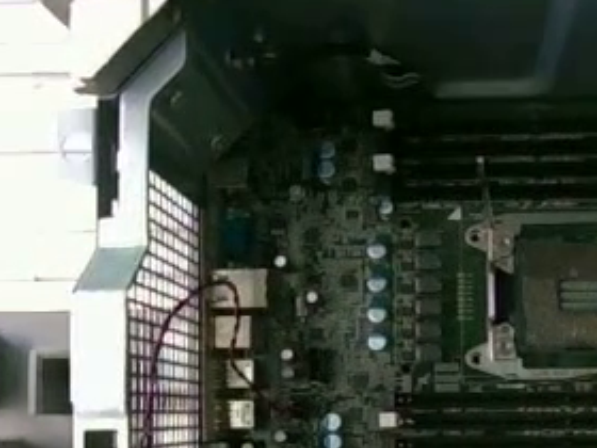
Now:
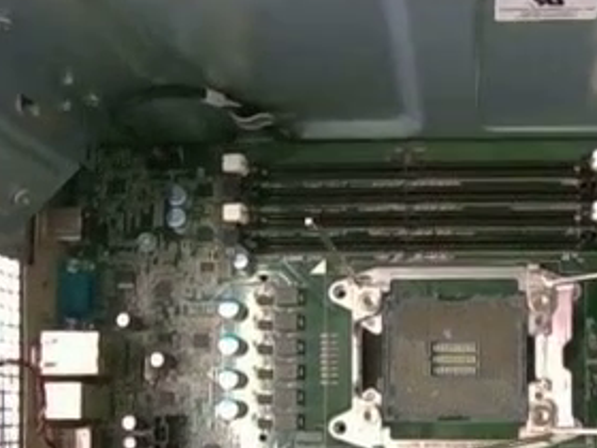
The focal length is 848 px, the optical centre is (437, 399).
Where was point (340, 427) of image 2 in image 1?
[475, 358]
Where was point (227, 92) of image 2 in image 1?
[387, 52]
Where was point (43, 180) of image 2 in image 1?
[232, 128]
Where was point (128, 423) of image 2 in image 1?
[287, 355]
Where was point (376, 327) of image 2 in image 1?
[508, 267]
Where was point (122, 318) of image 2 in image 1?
[279, 260]
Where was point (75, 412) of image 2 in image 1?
[246, 342]
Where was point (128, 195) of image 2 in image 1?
[278, 150]
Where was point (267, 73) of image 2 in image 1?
[434, 32]
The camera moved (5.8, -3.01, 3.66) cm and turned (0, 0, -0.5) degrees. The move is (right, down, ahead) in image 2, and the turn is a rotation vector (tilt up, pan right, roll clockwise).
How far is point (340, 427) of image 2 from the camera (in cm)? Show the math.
In image 1: (475, 358)
Lens distortion: small
Corrected for the turn = (475, 358) rotated by (0, 0, 0.5) degrees = (475, 358)
Disparity in x = 475 - 340 = 135 px
Pixels from centre = 475 - 437 = 38 px
Depth = (focal length * move right - pixels from centre * move ahead) / disparity = (848 * 5.8 - 38 * 3.66) / 135 = (4918.4 - 139.08) / 135 = 4779.32 / 135 = 35.4 cm
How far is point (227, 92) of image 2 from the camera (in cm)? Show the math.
In image 1: (387, 52)
Lens distortion: small
Corrected for the turn = (387, 52) rotated by (0, 0, 0.5) degrees = (390, 52)
Disparity in x = 390 - 227 = 163 px
Pixels from centre = 390 - 437 = -47 px
Depth = (focal length * move right - pixels from centre * move ahead) / disparity = (848 * 5.8 - (-47) * 3.66) / 163 = (4918.4 - (-172.02)) / 163 = 5090.42 / 163 = 31.2 cm
